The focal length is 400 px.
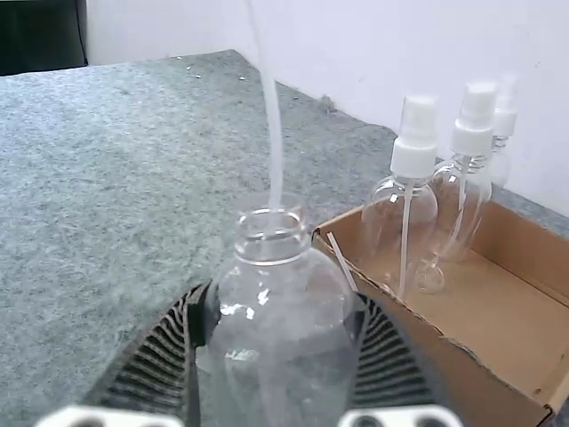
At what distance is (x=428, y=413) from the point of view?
0.075 m

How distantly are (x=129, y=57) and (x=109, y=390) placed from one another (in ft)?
3.638

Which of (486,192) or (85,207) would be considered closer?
(486,192)

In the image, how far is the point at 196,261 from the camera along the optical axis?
299mm

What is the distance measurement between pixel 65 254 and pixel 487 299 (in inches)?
12.32

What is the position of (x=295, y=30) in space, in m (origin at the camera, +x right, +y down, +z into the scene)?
(0.004, -0.275, 0.602)

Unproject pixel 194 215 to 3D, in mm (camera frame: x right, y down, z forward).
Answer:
(-85, 1, 343)

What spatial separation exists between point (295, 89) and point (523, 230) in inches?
16.67

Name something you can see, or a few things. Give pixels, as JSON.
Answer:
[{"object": "bottle", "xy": [268, 245]}]

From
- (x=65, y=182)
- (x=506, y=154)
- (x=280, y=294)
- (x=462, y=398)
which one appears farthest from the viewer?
(x=506, y=154)

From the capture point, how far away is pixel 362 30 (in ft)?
1.714

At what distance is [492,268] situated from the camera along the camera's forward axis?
0.334 m

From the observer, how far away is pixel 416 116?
0.665 feet

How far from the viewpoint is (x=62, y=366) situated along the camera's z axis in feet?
0.723

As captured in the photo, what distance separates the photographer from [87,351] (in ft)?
0.753

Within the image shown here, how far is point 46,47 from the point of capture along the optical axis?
113.2 cm

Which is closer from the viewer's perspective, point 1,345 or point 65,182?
point 1,345

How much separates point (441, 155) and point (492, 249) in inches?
7.57
